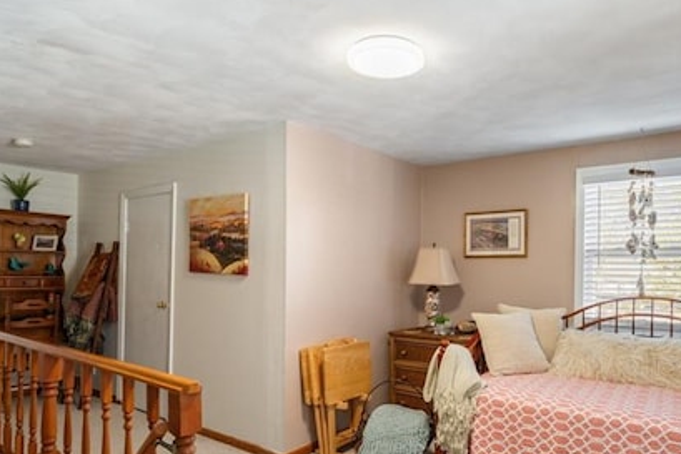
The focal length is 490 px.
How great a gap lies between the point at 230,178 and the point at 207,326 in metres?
1.17

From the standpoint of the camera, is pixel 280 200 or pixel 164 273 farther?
pixel 164 273

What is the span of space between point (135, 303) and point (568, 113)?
3.99 m

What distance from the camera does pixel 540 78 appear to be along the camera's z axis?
2.53 metres

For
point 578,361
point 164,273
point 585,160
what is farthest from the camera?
point 164,273

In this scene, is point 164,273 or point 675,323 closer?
point 675,323

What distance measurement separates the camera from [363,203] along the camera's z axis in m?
4.11

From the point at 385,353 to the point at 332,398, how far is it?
1.01 m

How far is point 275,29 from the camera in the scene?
7.04 feet

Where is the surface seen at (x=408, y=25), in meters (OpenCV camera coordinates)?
(0.29, -0.81, 2.05)

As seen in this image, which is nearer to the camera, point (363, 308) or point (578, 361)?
point (578, 361)

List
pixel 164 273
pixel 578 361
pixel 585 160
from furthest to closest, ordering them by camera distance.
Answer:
1. pixel 164 273
2. pixel 585 160
3. pixel 578 361

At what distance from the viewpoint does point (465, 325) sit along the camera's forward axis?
155 inches

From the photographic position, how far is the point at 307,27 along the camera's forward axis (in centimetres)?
211

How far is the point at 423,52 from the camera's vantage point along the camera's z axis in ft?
7.53

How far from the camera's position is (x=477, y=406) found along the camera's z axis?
283 centimetres

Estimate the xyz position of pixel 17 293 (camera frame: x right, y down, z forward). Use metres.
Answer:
(-3.05, 0.66, 5.06)

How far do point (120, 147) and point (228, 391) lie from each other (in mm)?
2202

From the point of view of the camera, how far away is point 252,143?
376 centimetres

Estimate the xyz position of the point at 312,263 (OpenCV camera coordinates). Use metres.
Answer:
(-0.19, 0.27, 3.63)

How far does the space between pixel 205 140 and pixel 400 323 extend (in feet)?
7.43

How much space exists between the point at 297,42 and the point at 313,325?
80.5 inches

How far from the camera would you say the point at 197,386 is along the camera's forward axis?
1876 mm
